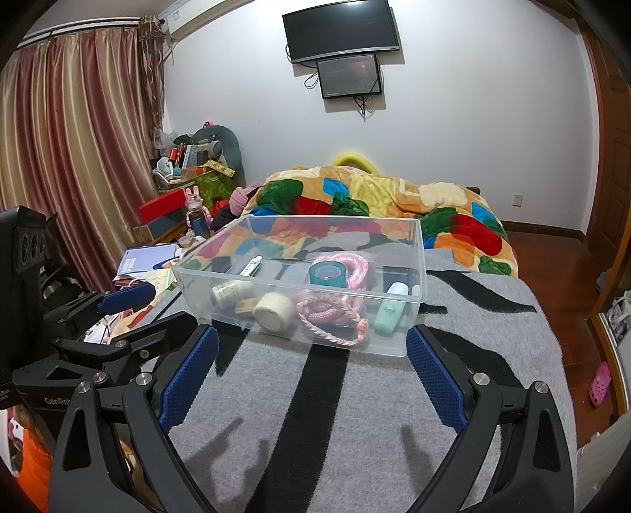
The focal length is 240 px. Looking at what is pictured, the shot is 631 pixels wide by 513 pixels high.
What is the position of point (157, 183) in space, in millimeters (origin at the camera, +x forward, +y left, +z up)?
(1701, 1290, 672)

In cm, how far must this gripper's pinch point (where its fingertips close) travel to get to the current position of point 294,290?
7.0

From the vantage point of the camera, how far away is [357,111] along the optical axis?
1400 millimetres

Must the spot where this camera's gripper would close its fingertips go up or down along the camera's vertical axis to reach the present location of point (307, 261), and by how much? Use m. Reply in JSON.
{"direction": "up", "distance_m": 0.037}

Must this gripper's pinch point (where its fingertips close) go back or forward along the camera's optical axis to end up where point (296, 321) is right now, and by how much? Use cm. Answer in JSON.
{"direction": "forward", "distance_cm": 9.0}

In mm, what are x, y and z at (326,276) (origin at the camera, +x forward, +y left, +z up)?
(242, -17, -14)

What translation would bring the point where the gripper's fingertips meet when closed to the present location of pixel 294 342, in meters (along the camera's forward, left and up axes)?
(0.105, 0.017, -0.043)

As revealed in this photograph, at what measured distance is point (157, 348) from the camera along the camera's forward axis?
102 millimetres

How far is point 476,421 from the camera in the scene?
0.144 ft

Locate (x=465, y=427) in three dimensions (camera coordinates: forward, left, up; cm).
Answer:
(4.4, -4.2, -4.4)

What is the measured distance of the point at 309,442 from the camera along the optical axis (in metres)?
0.14

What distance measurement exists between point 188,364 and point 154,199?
1.35m

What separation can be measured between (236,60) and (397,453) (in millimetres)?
2195

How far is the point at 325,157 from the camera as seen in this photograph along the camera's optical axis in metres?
1.66

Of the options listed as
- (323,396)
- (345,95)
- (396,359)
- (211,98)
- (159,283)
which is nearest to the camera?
(323,396)

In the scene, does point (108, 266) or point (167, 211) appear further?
point (108, 266)

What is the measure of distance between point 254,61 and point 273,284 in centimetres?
194.1

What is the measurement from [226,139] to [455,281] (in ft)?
6.28

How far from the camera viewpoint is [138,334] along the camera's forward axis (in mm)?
100

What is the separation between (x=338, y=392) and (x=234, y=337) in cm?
12.9

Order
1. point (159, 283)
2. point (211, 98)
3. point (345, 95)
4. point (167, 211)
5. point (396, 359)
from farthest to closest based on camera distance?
1. point (211, 98)
2. point (345, 95)
3. point (167, 211)
4. point (159, 283)
5. point (396, 359)

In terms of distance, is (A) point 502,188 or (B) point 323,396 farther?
(A) point 502,188

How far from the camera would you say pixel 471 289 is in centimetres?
25.6

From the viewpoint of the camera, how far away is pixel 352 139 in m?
1.53

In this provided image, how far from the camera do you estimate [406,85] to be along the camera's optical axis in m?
1.18

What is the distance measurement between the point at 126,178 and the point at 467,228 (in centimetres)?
205.6

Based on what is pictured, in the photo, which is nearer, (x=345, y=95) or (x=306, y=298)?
(x=306, y=298)
